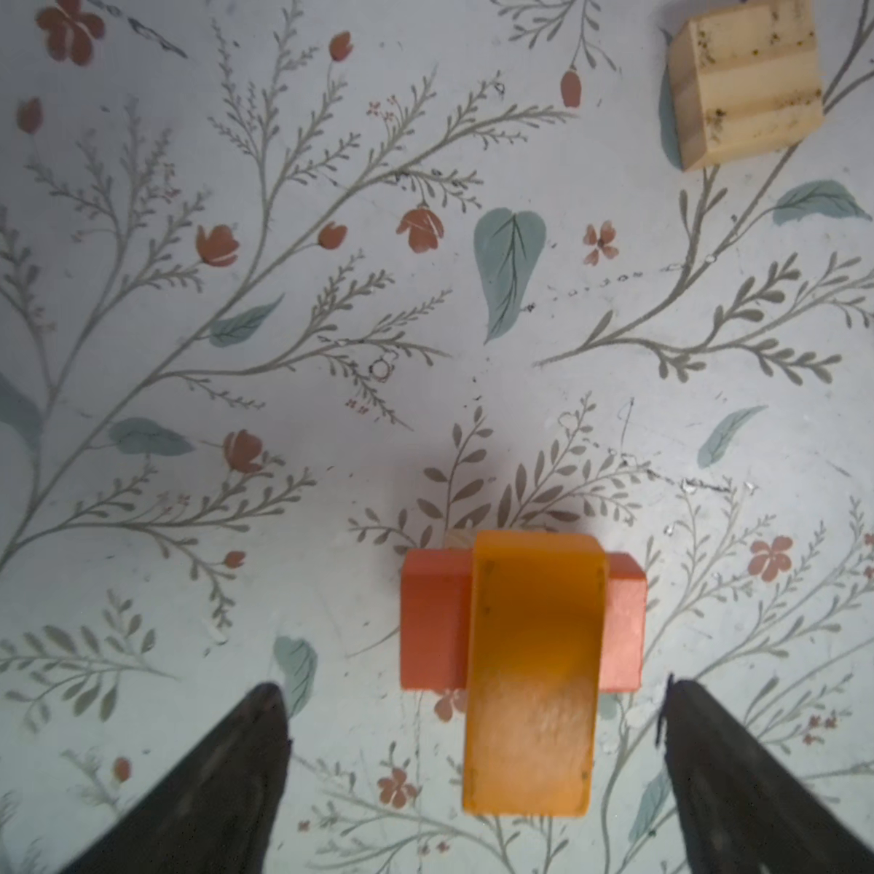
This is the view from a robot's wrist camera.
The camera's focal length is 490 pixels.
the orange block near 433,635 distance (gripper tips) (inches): 1.1
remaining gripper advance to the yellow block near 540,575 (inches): 0.7
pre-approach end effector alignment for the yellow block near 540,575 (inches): right: 0.5 / up: 0.7
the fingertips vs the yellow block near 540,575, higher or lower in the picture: lower
